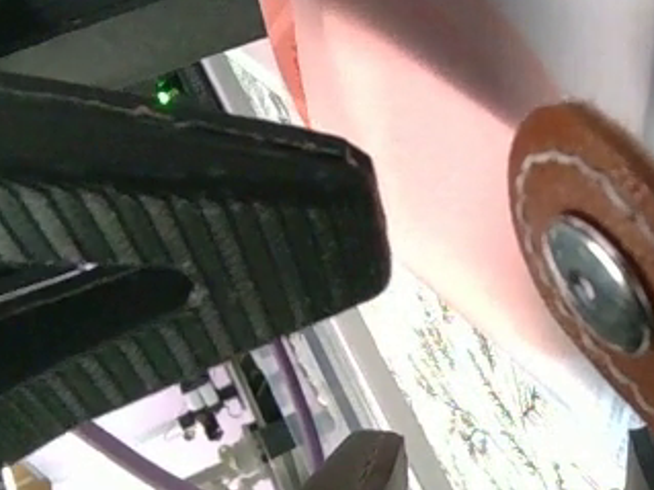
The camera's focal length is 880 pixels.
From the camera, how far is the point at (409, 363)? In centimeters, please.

Approximately 23.0 cm.

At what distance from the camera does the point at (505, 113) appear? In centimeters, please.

Approximately 8.1 cm.

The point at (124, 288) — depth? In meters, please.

Approximately 0.079 m.

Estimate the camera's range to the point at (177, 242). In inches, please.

Approximately 2.7 in.

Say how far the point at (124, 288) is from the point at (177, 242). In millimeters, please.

Approximately 13 mm.

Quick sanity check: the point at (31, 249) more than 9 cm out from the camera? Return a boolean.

False

